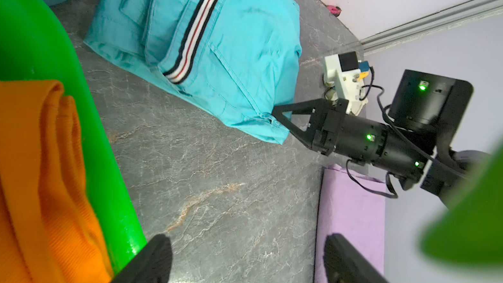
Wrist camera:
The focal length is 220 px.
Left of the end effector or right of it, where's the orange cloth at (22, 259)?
left
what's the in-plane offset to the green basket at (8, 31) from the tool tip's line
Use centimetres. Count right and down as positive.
(-12.2, -7.7)
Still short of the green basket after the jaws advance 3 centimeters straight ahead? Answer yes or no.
Yes.
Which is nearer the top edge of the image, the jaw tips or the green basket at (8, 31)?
The green basket at (8, 31).
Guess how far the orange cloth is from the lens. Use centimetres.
9.3
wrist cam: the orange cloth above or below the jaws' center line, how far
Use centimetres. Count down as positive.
0.4
